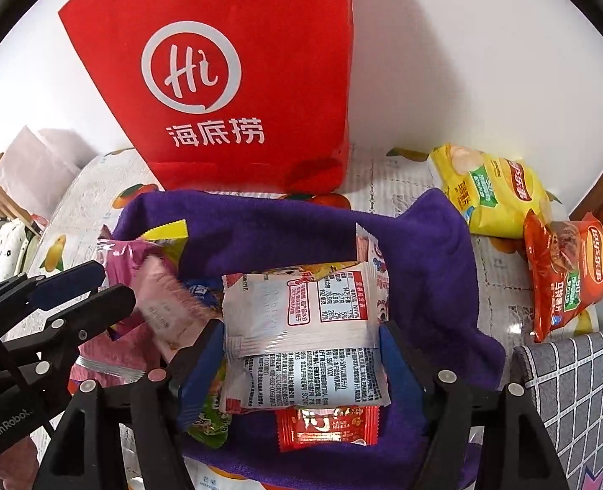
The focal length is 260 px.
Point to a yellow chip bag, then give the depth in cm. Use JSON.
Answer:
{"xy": [490, 190], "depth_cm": 19.9}

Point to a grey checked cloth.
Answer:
(578, 391)

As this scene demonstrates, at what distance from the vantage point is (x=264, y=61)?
5.39 inches

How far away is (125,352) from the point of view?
144 mm

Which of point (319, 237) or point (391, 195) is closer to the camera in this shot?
point (319, 237)

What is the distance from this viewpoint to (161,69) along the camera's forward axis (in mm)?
139

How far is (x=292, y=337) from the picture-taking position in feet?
0.336

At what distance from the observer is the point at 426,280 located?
0.629 ft

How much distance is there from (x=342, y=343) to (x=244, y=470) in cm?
11.1

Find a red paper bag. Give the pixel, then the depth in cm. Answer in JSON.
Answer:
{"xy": [222, 77], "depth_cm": 14.8}

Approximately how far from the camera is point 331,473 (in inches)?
4.56

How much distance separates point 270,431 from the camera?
0.147 m

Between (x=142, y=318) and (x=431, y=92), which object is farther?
(x=431, y=92)

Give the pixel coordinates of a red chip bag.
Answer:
[565,273]

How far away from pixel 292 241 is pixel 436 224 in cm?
12.7

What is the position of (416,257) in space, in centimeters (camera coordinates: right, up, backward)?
(9.6, -1.0, -19.9)

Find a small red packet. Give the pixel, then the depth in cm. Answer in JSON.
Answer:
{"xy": [327, 428], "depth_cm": 13.3}

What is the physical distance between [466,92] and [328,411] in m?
0.345

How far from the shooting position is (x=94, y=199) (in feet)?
1.004

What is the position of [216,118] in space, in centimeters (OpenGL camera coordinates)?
(-6.9, 10.4, -18.5)

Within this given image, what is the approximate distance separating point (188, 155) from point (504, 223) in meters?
0.328
